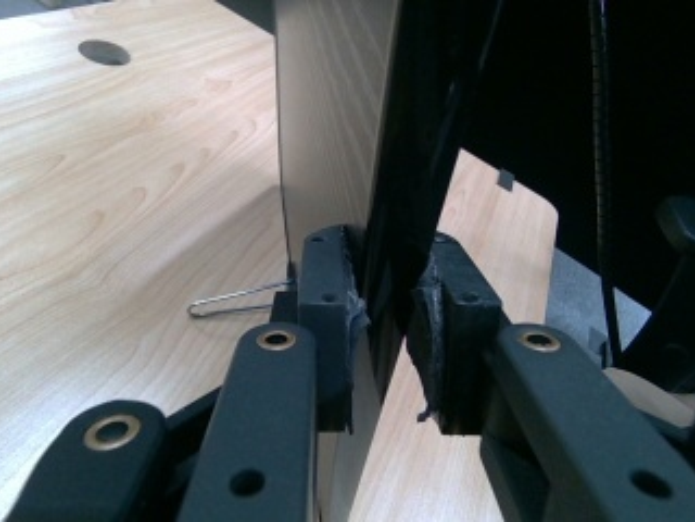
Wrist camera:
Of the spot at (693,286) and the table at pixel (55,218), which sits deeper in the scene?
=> The spot at (693,286).
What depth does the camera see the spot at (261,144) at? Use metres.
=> About 0.47 metres.
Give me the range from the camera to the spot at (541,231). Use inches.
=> About 22 inches.
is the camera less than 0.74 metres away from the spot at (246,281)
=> Yep.
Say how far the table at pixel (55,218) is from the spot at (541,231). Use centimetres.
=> About 50 centimetres.
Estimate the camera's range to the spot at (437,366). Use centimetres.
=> About 9 centimetres.
